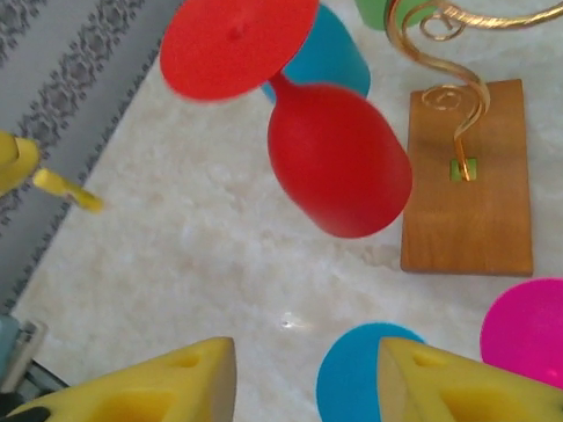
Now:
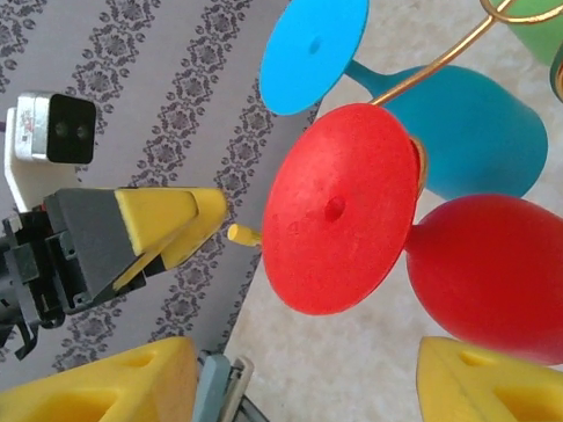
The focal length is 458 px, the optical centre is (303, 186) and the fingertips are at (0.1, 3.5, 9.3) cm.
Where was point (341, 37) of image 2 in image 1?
out of view
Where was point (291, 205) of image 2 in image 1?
[197, 24]
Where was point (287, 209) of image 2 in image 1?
[193, 26]
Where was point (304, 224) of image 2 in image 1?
[209, 42]
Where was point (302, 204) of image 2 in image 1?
[208, 24]
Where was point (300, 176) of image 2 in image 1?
[209, 4]
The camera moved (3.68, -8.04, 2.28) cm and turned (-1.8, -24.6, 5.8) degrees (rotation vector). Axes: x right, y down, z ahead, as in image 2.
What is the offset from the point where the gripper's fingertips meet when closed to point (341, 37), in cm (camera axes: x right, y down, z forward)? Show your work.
Same point in image 1: out of view, so can't triangulate
Estimated depth ≈ 20.1 cm
Right of the camera = (x − centre x) × depth / focal length = (341 − 303) × 20.1 / 458 = 1.7 cm
Down from the camera = (y − centre y) × depth / focal length = (37 − 186) × 20.1 / 458 = -6.5 cm
From the fingertips = (right, down, depth) − fingertips = (1.7, -6.5, 20.1) − (0.1, 3.5, 9.3) = (1.6, -10.0, 10.8) cm
Between the fingers? no
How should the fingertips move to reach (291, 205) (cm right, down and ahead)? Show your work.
Same point in image 1: (197, 24)
Lens distortion: small
Without the rotation = (197, 24) rotated by (1.8, 24.6, -5.8) degrees = (380, 11)
Disparity in y = 11 − 205 = -194 px
Pixels from centre = 11 − 186 = -175 px
Depth = (focal length × move down − pixels from centre × move ahead) / disparity = (458 × (-8.04) − (-175) × 2.28) / (-194) = (-3682.32 − (-399)) / (-194) = -3283.32 / (-194) = 16.9 cm
Right of the camera = (x − centre x) × depth / focal length = (291 − 303) × 16.9 / 458 = -0.4 cm
Down from the camera = (y − centre y) × depth / focal length = (205 − 186) × 16.9 / 458 = 0.7 cm
From the fingertips = (right, down, depth) − fingertips = (-0.4, 0.7, 16.9) − (0.1, 3.5, 9.3) = (-0.5, -2.8, 7.6) cm
Between the fingers? no
